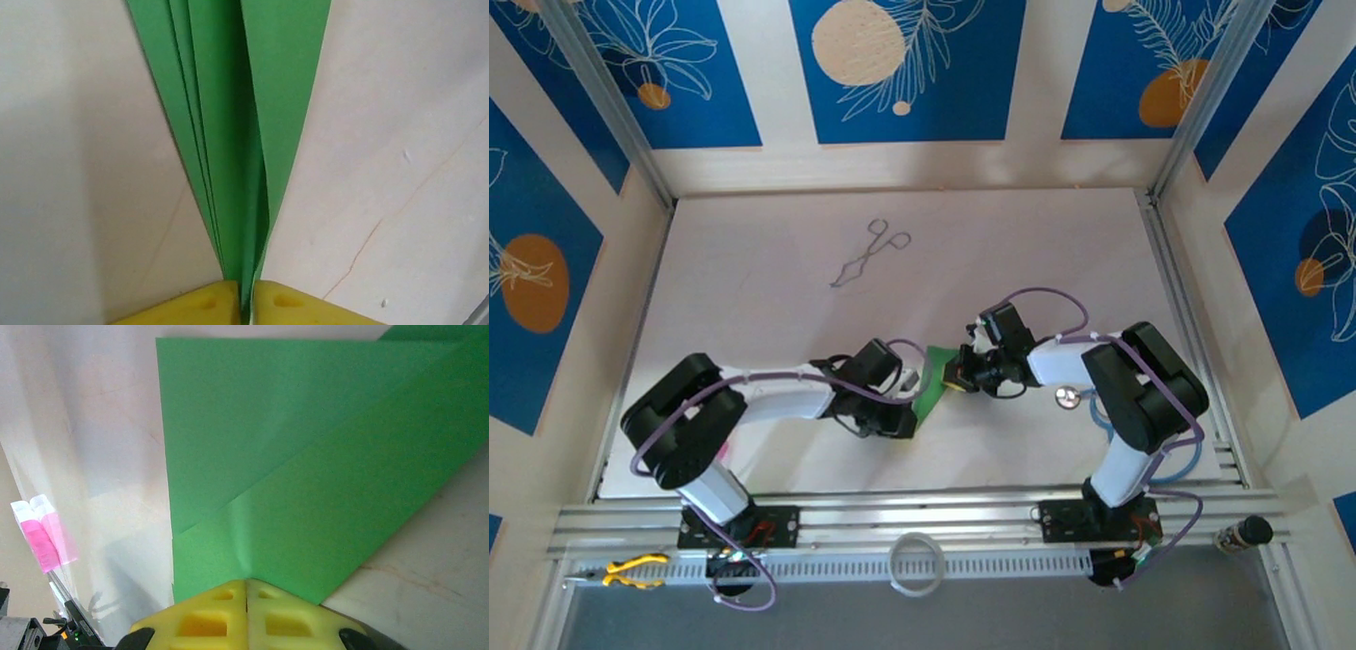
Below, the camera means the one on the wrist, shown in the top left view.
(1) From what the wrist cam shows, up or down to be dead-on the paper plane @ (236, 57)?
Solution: up
